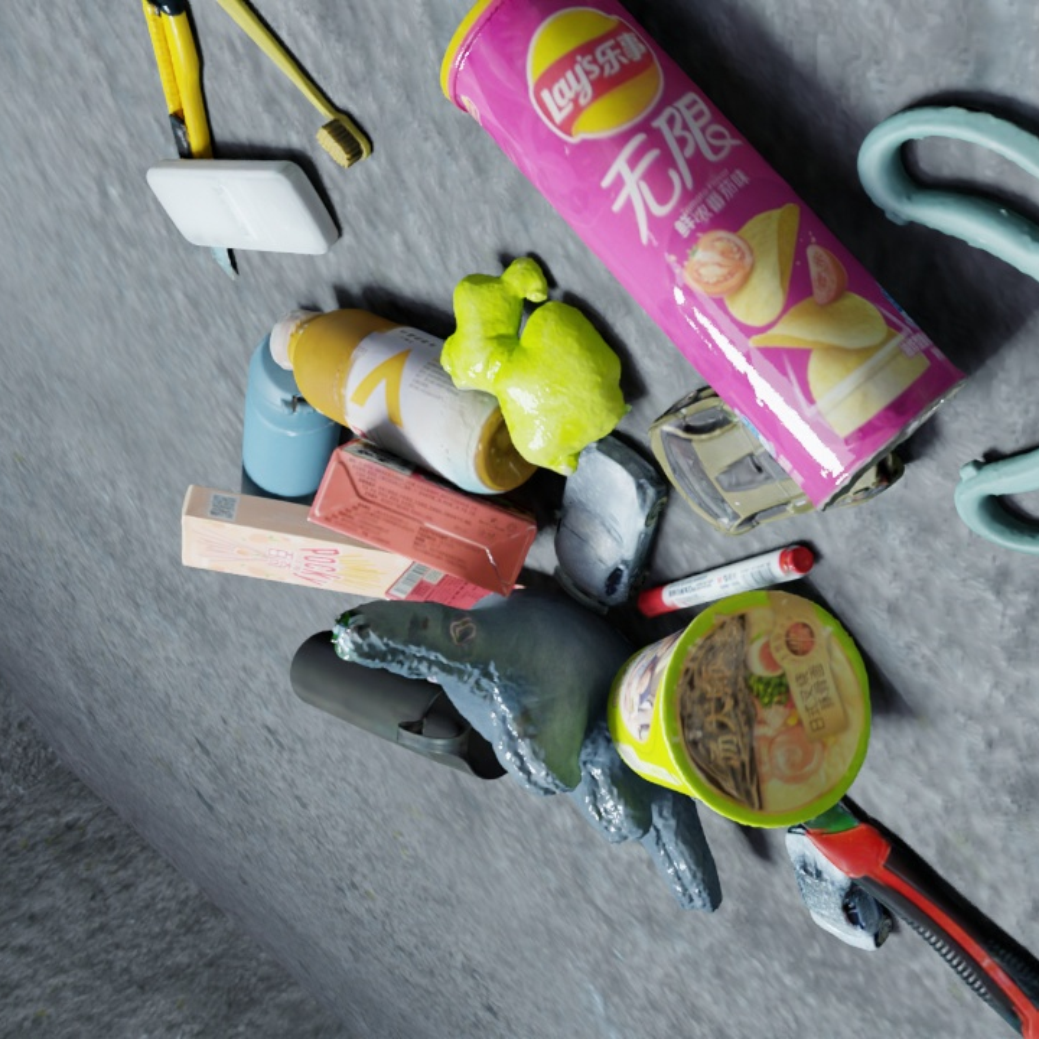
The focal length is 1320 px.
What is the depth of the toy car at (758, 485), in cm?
57.3
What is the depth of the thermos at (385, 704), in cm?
105.5
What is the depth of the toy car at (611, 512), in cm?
71.0
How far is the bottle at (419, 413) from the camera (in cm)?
73.2
